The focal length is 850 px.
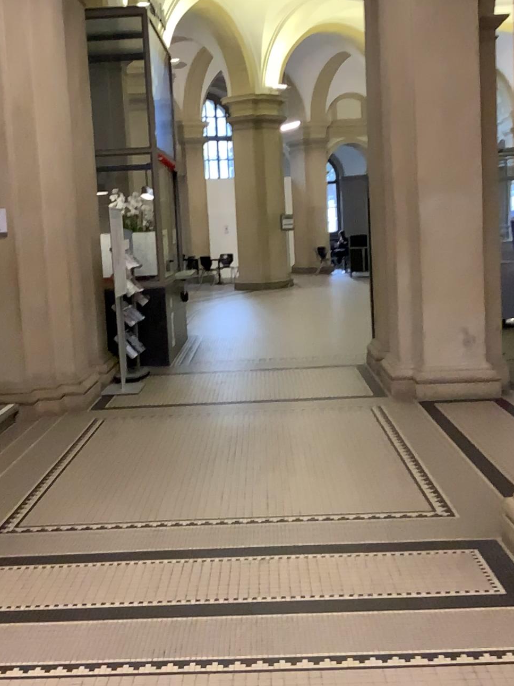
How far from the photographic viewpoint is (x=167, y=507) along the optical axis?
184 inches

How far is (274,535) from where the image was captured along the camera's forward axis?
13.9ft

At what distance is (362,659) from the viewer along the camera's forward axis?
307 cm

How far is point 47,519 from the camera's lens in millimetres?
4552

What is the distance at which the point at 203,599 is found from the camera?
3.61 meters

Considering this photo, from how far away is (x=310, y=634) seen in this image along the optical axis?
129 inches

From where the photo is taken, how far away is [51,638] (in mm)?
3302
